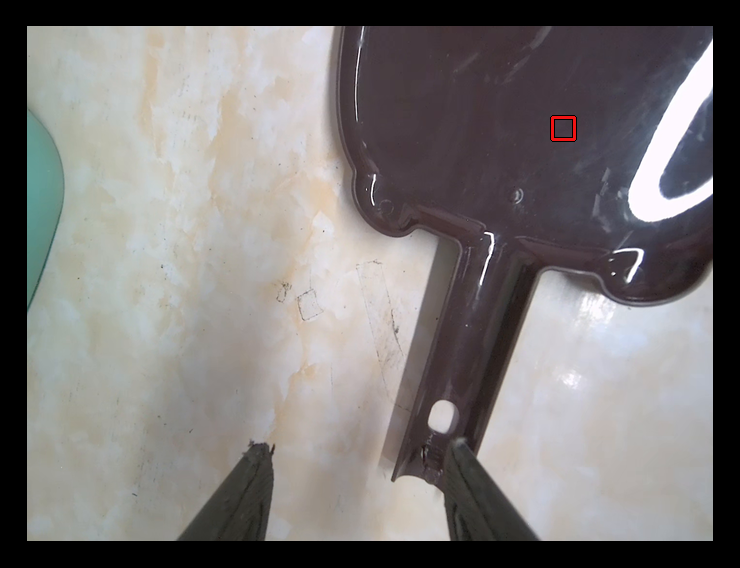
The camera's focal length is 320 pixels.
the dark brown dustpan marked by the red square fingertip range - 14 cm
